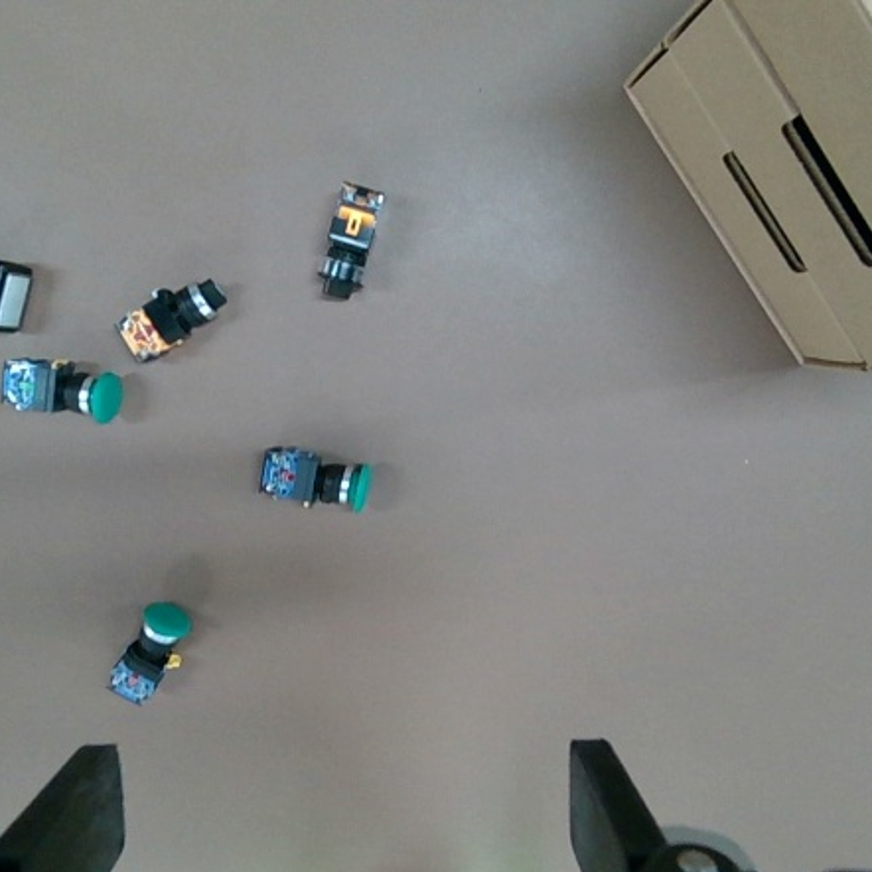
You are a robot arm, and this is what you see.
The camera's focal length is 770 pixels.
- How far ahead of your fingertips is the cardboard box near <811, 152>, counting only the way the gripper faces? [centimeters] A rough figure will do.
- About 25 cm along the axis.
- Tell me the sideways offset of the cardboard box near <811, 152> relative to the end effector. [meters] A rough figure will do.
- Something like 0.22 m to the right.
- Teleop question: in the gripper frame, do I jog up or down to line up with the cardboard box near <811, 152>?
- You'd move up.
